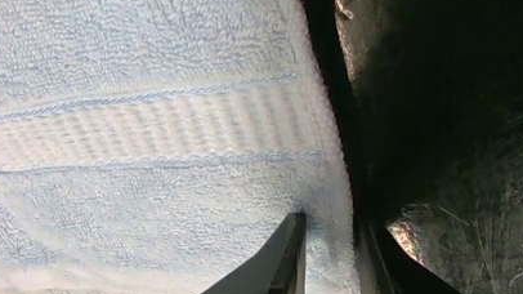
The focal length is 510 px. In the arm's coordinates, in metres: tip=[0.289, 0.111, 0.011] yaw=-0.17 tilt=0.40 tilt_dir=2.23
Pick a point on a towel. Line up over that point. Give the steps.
Towel: at (128, 120)
Going straight down, the gripper lands at: (334, 222)
Gap right in the image ≈ -0.061 m
Gap up in the image ≈ 0.027 m
Image right, in the arm's axes = (cos(yaw), sin(yaw)) = (cos(-0.17), sin(-0.17)) = (0.986, -0.169)
Image up, in the arm's axes = (-sin(yaw), cos(yaw)) = (0.169, 0.986)
Move = gap right * image right + gap up * image up = -0.061 * (0.986, -0.169) + 0.027 * (0.169, 0.986) = (-0.056, 0.037) m
Target = tip + move = (0.289, 0.111) + (-0.056, 0.037) = (0.233, 0.148) m
Length of the move = sqrt((-0.056)^2 + 0.037^2) = 0.067 m
Already lined up (within 0.02 m)? 0.067 >= 0.02, so no
